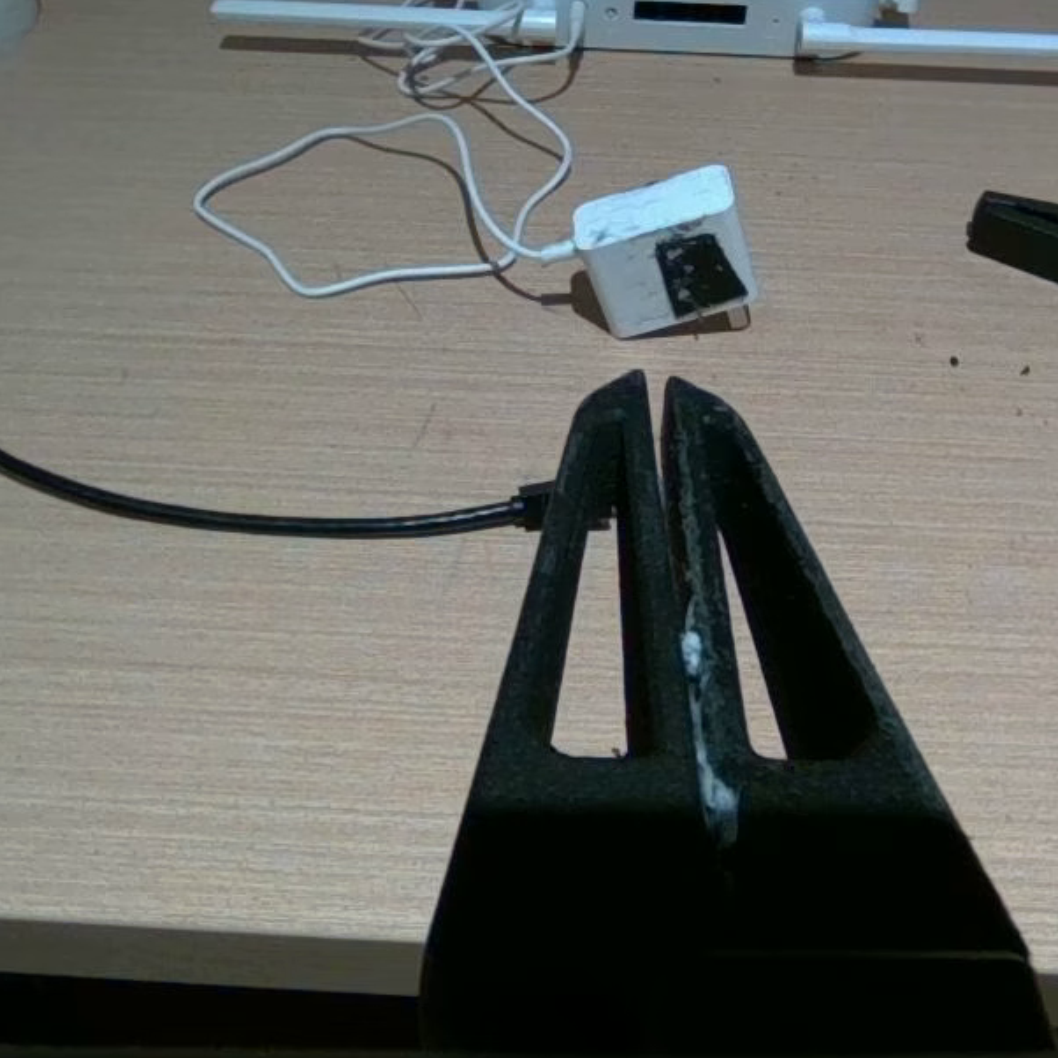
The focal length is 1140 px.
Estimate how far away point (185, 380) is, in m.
0.428
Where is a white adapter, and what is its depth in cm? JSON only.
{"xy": [661, 246], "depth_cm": 42.4}
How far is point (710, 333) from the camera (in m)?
0.455
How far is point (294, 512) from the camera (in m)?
0.384
